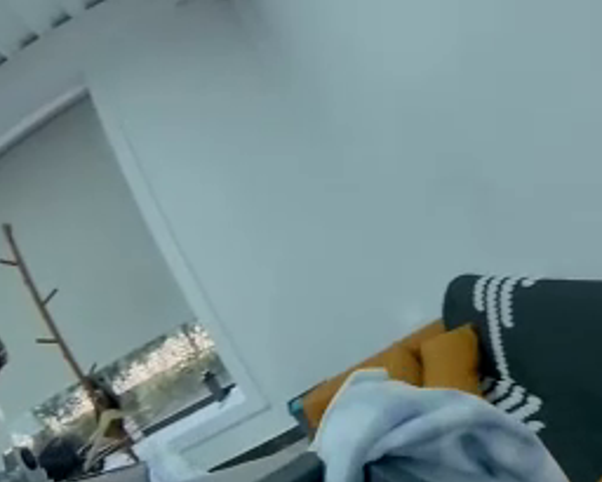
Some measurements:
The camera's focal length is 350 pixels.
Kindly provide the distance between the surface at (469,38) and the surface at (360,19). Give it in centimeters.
46.6
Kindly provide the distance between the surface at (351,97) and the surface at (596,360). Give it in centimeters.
114.5
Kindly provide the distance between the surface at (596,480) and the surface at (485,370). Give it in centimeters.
53.3
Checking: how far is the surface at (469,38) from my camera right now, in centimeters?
63.4
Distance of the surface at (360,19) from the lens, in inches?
39.0
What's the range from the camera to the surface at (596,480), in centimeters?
39.8
